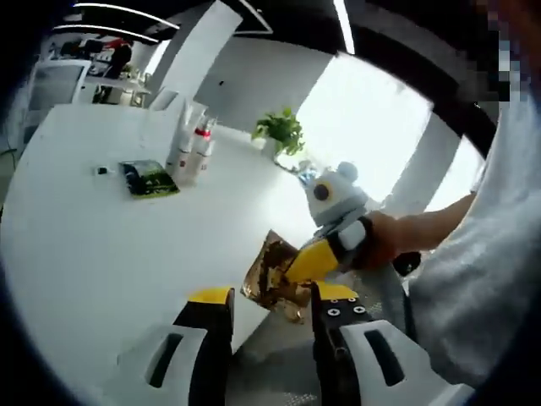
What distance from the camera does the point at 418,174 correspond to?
1.885 meters

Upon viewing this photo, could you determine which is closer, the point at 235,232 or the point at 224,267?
the point at 224,267

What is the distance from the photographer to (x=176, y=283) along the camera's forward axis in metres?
0.190

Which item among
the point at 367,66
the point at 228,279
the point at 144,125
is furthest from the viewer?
the point at 367,66

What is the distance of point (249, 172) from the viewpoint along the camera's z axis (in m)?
0.705

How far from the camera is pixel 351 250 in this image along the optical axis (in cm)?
15.1

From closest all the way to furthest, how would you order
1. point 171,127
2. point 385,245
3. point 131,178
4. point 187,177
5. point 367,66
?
point 385,245
point 131,178
point 187,177
point 171,127
point 367,66

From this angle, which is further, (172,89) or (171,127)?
(172,89)

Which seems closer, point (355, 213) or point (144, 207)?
point (355, 213)

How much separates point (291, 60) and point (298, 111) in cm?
99.4

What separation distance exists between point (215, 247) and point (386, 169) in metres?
2.518

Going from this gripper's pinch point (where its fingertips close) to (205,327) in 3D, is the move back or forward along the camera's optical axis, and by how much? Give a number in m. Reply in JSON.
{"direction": "back", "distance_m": 0.068}

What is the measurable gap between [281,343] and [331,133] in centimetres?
262.7

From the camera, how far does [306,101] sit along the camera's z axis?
96.19 inches

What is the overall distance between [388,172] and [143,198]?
2616mm

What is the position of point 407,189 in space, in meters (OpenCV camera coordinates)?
(1.863, -0.182, 1.988)

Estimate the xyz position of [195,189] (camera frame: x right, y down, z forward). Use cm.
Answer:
(-18.6, -3.1, 39.7)

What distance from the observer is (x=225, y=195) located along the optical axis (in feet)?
1.476

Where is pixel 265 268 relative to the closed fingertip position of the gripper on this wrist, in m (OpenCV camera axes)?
(-0.004, 0.000, 0.009)

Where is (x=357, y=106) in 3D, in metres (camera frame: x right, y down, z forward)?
(1.210, -1.409, 2.136)

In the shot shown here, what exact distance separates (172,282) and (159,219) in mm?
121

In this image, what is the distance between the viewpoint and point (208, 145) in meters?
0.375

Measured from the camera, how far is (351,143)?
2.276 meters

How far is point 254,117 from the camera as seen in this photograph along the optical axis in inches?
105.74

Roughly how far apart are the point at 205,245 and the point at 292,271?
0.191 meters

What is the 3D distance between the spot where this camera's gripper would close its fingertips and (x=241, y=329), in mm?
132

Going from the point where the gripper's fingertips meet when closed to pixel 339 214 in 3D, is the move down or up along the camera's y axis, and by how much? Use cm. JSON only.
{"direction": "up", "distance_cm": 3.6}
